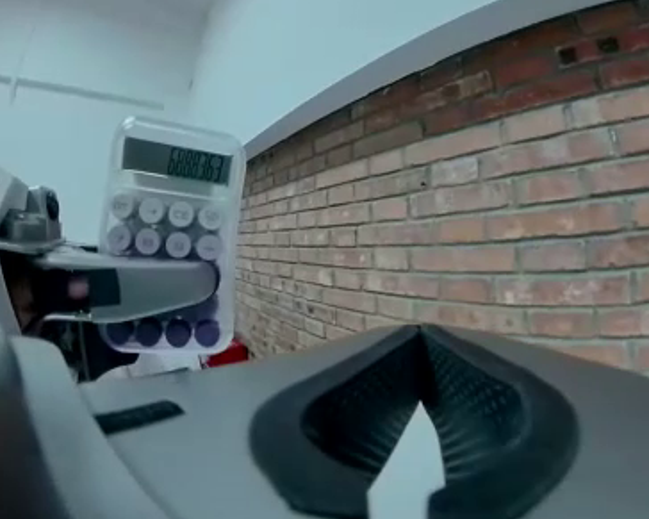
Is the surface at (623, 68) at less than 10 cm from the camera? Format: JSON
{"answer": false}
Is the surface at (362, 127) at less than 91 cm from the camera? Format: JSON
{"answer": true}
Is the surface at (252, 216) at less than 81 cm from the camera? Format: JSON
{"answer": false}
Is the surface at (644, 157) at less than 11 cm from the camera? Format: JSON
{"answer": false}
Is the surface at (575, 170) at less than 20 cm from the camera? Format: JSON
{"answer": false}
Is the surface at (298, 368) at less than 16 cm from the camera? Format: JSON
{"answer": true}
